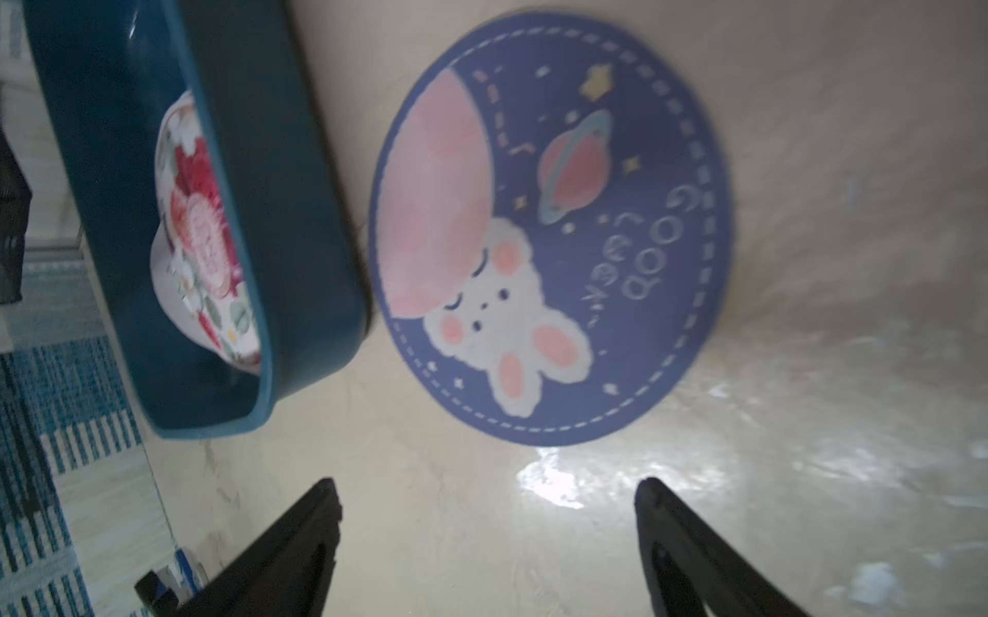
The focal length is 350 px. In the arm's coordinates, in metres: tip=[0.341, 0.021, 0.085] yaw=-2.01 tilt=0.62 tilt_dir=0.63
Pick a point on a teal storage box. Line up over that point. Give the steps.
Teal storage box: at (299, 186)
Where the gripper would land: (578, 400)
Gap right in the image ≈ -0.140 m
Gap up in the image ≈ 0.092 m
Image right, in the arm's axes = (cos(yaw), sin(yaw)) = (cos(-2.01), sin(-2.01)) = (-0.425, -0.905)
Image up, in the arm's axes = (-sin(yaw), cos(yaw)) = (0.905, -0.425)
Move = gap right × image right + gap up × image up = -0.140 × (-0.425, -0.905) + 0.092 × (0.905, -0.425) = (0.143, 0.088) m
Target = tip + move = (0.341, 0.021) + (0.143, 0.088) = (0.484, 0.109) m
Distance to move = √(0.143² + 0.088²) = 0.168 m
Lined up already (within 0.02 m)? 0.168 ≥ 0.02, so no
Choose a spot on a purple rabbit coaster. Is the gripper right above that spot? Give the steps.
Purple rabbit coaster: at (551, 229)
Where the gripper would land: (578, 400)
Gap right in the image ≈ -0.015 m
Gap up in the image ≈ 0.071 m
Image right, in the arm's axes = (cos(yaw), sin(yaw)) = (cos(-2.01), sin(-2.01)) = (-0.425, -0.905)
Image up, in the arm's axes = (-sin(yaw), cos(yaw)) = (0.905, -0.425)
Move = gap right × image right + gap up × image up = -0.015 × (-0.425, -0.905) + 0.071 × (0.905, -0.425) = (0.071, -0.017) m
Target = tip + move = (0.341, 0.021) + (0.071, -0.017) = (0.412, 0.004) m
Distance to move = √(0.071² + (-0.017)²) = 0.073 m
Lined up (within 0.02 m)? 0.073 ≥ 0.02, so no
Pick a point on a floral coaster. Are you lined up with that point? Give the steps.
Floral coaster: at (204, 235)
Where the gripper would land: (578, 400)
Gap right in the image ≈ -0.264 m
Gap up in the image ≈ 0.069 m
Image right, in the arm's axes = (cos(yaw), sin(yaw)) = (cos(-2.01), sin(-2.01)) = (-0.425, -0.905)
Image up, in the arm's axes = (-sin(yaw), cos(yaw)) = (0.905, -0.425)
Move = gap right × image right + gap up × image up = -0.264 × (-0.425, -0.905) + 0.069 × (0.905, -0.425) = (0.175, 0.210) m
Target = tip + move = (0.341, 0.021) + (0.175, 0.210) = (0.516, 0.231) m
Distance to move = √(0.175² + 0.210²) = 0.273 m
Lined up (within 0.02 m)? 0.273 ≥ 0.02, so no
